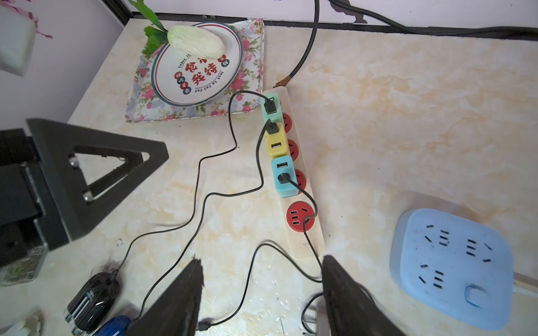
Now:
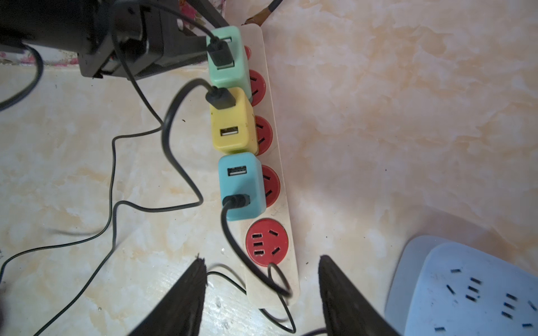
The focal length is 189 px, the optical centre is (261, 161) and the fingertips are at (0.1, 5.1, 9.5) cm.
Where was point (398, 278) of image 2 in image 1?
[395, 241]
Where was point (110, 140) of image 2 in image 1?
[192, 163]
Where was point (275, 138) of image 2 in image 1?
[300, 152]
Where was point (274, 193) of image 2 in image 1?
[303, 185]
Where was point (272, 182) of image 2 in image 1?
[301, 179]
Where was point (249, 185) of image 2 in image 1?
[290, 171]
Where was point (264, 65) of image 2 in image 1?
[290, 109]
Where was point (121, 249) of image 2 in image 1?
[200, 234]
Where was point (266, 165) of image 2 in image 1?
[296, 168]
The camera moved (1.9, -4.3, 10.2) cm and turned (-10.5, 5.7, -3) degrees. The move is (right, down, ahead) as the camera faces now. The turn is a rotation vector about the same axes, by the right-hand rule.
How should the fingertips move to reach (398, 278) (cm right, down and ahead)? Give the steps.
Match in image 1: (395, 241)
Lens distortion: small
With the camera's turn undone = (395, 241) rotated by (10.5, -5.7, 3) degrees = (359, 205)
Parallax in y = 205 - 278 = -73 px
Pixels from centre = 205 - 161 = 44 px
Depth = (focal length * move down - pixels from centre * move ahead) / parallax = (189 * (-4.3) - 44 * 10.2) / (-73) = (-812.7 - 448.8) / (-73) = -1261.5 / (-73) = 17.3 cm
Right of the camera ≈ 12.6 cm
Down from the camera ≈ 10.0 cm
Offset = (right, down, depth) - fingertips = (12.6, 10.0, 17.3) - (0.1, 5.1, 9.5) = (12.5, 4.9, 7.8) cm
Would the fingertips close on that exact spot? no
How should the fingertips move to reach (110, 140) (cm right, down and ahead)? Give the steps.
Match in image 1: (192, 163)
Lens distortion: small
With the camera's turn undone = (192, 163) rotated by (10.5, -5.7, 3) degrees = (169, 123)
Parallax in x = 169 - 110 = 59 px
Pixels from centre = 169 - 261 = -92 px
Depth = (focal length * move right - pixels from centre * move ahead) / parallax = (189 * 1.9 - (-92) * 10.2) / 59 = (359.1 - (-938.4)) / 59 = 1297.5 / 59 = 22.0 cm
Right of the camera ≈ -17.6 cm
Down from the camera ≈ -2.2 cm
Offset = (right, down, depth) - fingertips = (-17.6, -2.2, 22.0) - (0.1, 5.1, 9.5) = (-17.7, -7.3, 12.5) cm
Would the fingertips close on that exact spot? no
